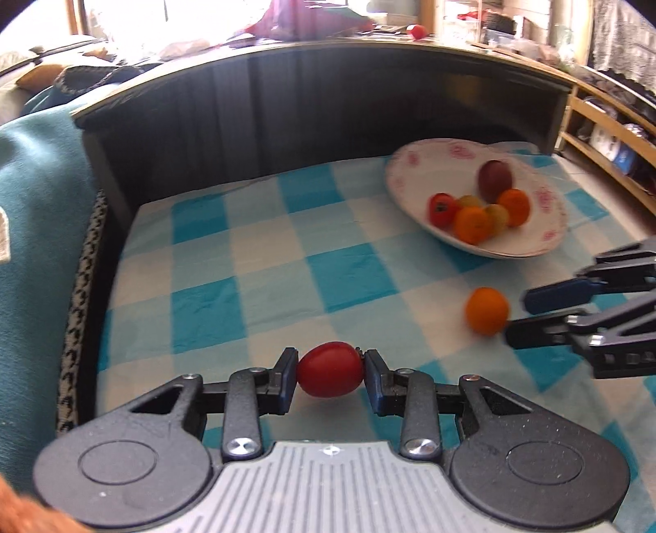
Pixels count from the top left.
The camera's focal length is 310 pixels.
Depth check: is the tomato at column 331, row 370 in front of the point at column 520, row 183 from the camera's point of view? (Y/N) Y
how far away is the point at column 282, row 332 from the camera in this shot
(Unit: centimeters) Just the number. 19.3
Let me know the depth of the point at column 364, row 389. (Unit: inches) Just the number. 6.6
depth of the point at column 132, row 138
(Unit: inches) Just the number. 8.5
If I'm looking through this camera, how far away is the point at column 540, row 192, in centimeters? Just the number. 24.6
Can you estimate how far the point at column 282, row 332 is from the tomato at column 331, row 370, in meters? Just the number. 0.067
